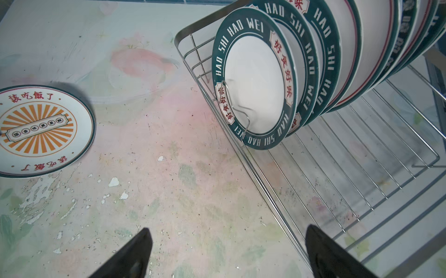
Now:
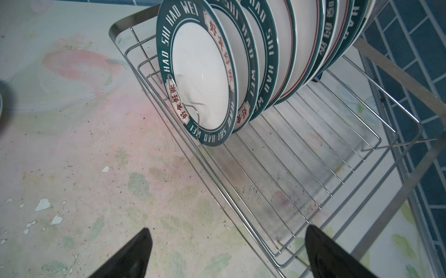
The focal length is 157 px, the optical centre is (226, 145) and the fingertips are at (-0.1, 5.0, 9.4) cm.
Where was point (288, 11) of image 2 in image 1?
[355, 28]
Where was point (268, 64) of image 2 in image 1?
[324, 78]
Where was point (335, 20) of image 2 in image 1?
[409, 36]
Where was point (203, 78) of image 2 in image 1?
[254, 85]
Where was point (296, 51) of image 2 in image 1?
[358, 66]
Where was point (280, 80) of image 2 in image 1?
[335, 93]
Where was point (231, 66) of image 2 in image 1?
[293, 84]
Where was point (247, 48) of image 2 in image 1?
[308, 64]
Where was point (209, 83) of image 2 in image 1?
[260, 90]
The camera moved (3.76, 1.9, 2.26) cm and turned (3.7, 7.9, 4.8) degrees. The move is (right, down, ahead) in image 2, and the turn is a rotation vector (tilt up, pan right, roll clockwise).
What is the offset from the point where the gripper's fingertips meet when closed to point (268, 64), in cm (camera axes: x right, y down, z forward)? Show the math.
In image 1: (324, 78)
Lens distortion: small
Corrected for the turn = (324, 78) rotated by (-3.7, -7.9, -4.8) degrees = (289, 87)
Disparity in y = 87 − 64 = 23 px
Pixels from centre = 87 − 145 = -58 px
Depth = (focal length × move down − pixels from centre × move ahead) / disparity = (157 × 1.9 − (-58) × 2.26) / 23 = (298.3 − (-131.08)) / 23 = 429.38 / 23 = 18.7 cm
Right of the camera ≈ 5.0 cm
Down from the camera ≈ -9.1 cm
Offset = (right, down, depth) − fingertips = (5.0, -9.1, 18.7) − (-0.1, 5.0, 9.4) = (5.1, -14.1, 9.3) cm
If I closed now, would that point be between the fingertips? no
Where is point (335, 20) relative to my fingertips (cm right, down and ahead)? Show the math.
In image 1: (409, 36)
Lens distortion: small, but non-square pixels can throw off triangulation
Depth by eye ≈ 17.3 cm
Right of the camera ≈ 12.0 cm
Down from the camera ≈ -12.9 cm
Offset = (right, down, depth) − fingertips = (12.0, -12.9, 17.3) − (-0.1, 5.0, 9.4) = (12.1, -17.9, 7.9) cm
If I closed now, would that point be between the fingertips? no
